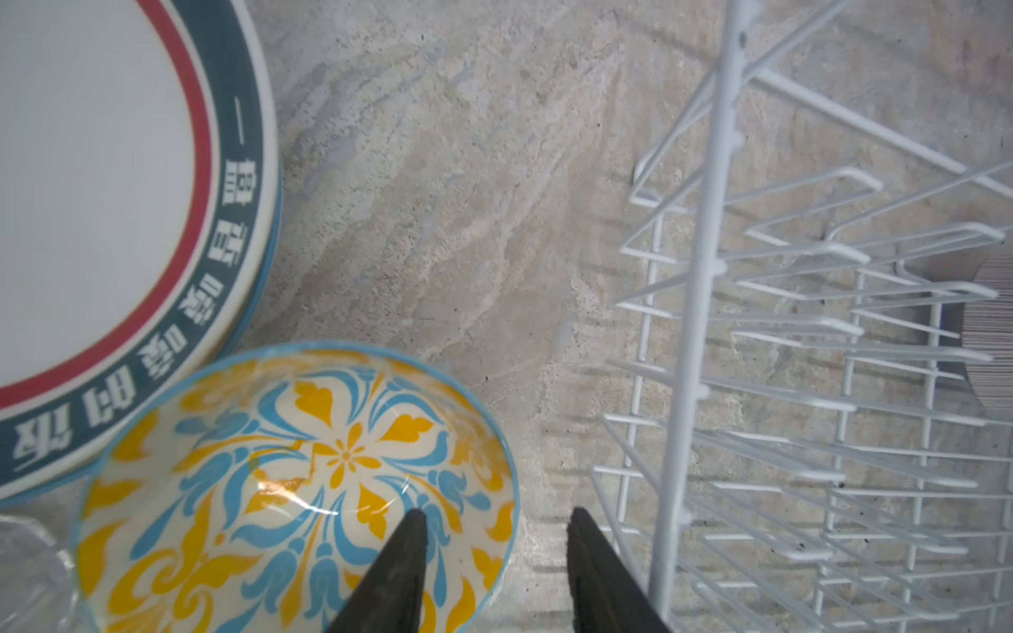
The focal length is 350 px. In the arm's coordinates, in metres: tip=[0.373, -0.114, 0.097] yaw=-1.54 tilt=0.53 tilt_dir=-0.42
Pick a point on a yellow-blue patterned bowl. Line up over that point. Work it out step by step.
Yellow-blue patterned bowl: pixel (283, 460)
Spot straight below the gripper: (452, 436)
Offset right in the picture ≈ -0.068 m
Offset up in the picture ≈ 0.003 m
Picture right, in the arm's axes = (cos(yaw), sin(yaw)) = (cos(-1.54), sin(-1.54)) = (0.031, -1.000)
Picture up, in the arm's axes = (-sin(yaw), cos(yaw)) = (1.000, 0.031)
Move = offset right × picture right + offset up × picture up = -0.068 × (0.031, -1.000) + 0.003 × (1.000, 0.031) = (0.001, 0.068) m
Goal = tip + move = (0.373, -0.114) + (0.001, 0.068) = (0.374, -0.046) m
Length of the move = √(0.001² + 0.068²) = 0.068 m
Already lined up (within 0.02 m)? 0.068 ≥ 0.02, so no
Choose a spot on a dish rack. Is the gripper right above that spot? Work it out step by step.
Dish rack: pixel (793, 548)
Spot straight below the gripper: (452, 436)
Offset right in the picture ≈ 0.230 m
Offset up in the picture ≈ -0.088 m
Picture right, in the arm's axes = (cos(yaw), sin(yaw)) = (cos(-1.54), sin(-1.54)) = (0.031, -1.000)
Picture up, in the arm's axes = (-sin(yaw), cos(yaw)) = (1.000, 0.031)
Move = offset right × picture right + offset up × picture up = 0.230 × (0.031, -1.000) + (-0.088) × (1.000, 0.031) = (-0.081, -0.233) m
Goal = tip + move = (0.373, -0.114) + (-0.081, -0.233) = (0.292, -0.347) m
Length of the move = √((-0.081)² + (-0.233)²) = 0.247 m
Lined up (within 0.02 m)? 0.247 ≥ 0.02, so no
